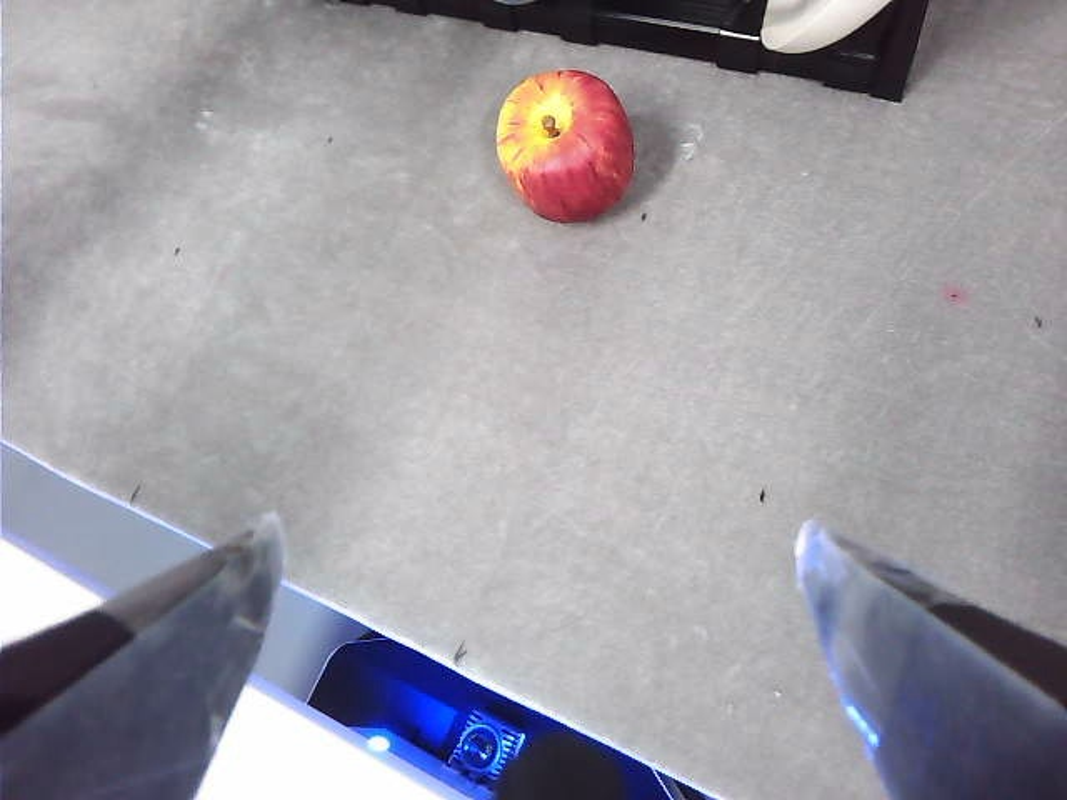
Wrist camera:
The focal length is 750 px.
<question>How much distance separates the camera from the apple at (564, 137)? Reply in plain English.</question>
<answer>The range from the camera to the apple at (564, 137) is 14.6 in.</answer>
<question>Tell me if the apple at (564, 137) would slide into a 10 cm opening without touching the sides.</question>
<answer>Yes</answer>
